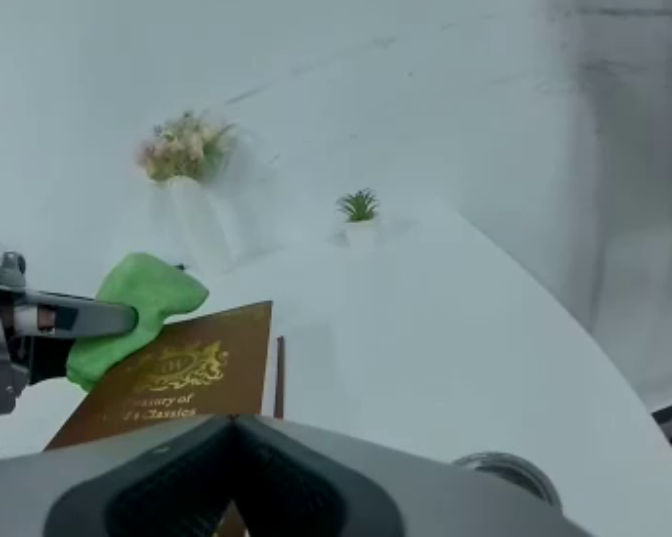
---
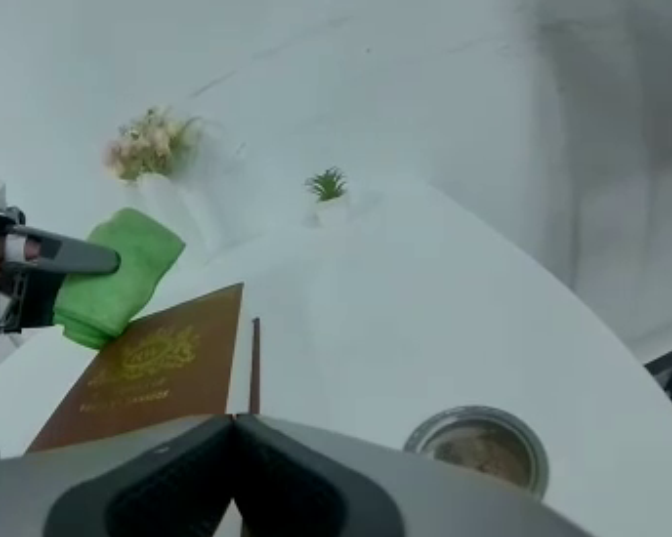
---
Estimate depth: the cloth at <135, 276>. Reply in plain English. It's 23.8 cm away.
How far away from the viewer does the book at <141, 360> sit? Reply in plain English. That's 18.2 cm.
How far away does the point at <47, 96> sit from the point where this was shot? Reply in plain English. 41.7 cm.
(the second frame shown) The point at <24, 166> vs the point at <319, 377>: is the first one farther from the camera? yes
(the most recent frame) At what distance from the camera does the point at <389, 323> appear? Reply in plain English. I'd say 24.2 cm.
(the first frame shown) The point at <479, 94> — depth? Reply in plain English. The point at <479, 94> sits about 46.9 cm away.
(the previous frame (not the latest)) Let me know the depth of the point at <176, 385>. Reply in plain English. About 17.1 cm from the camera.
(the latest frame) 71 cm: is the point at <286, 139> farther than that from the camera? no
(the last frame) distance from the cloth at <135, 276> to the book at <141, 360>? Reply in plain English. Looks like 9.8 cm.
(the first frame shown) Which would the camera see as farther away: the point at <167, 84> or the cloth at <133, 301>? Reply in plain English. Looks like the point at <167, 84>.
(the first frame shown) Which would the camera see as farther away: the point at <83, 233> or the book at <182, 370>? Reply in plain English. Looks like the point at <83, 233>.
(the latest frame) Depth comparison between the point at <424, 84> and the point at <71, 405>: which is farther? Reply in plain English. The point at <424, 84> is deeper.
